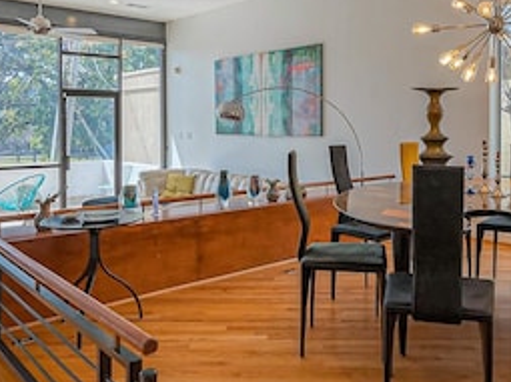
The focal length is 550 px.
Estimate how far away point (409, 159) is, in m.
4.285
